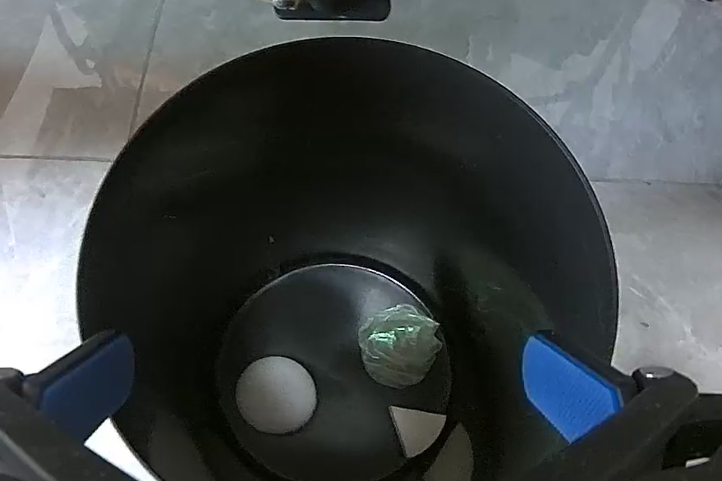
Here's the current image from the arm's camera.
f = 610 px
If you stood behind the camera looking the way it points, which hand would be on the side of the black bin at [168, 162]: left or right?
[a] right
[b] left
[b]

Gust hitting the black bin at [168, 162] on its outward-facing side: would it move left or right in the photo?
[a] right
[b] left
[a]

